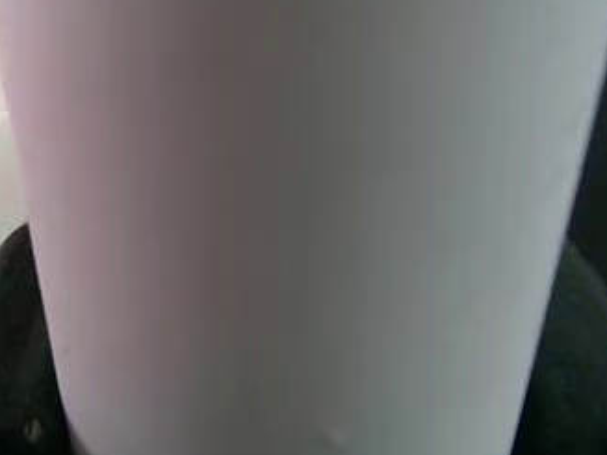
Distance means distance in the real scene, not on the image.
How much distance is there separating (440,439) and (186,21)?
35mm

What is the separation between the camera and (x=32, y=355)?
2.40 inches

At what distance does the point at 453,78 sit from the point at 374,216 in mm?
11

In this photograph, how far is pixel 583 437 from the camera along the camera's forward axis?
6.2cm

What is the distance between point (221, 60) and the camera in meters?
0.047

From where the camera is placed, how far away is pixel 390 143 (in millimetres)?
51

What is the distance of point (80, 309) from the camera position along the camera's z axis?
0.180 ft

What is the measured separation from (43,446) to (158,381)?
0.013 metres

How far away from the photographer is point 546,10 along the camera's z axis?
0.050 meters

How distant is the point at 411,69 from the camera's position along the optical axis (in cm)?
4.8

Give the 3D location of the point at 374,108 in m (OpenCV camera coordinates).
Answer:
(0.004, -0.008, 0.049)

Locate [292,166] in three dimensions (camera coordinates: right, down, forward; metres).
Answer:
(-0.001, -0.004, 0.051)

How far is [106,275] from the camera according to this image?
53 mm

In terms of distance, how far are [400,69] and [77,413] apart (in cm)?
3.7

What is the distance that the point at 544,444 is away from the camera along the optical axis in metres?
0.063

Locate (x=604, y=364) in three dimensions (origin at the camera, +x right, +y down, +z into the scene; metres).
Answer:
(0.023, 0.010, 0.063)
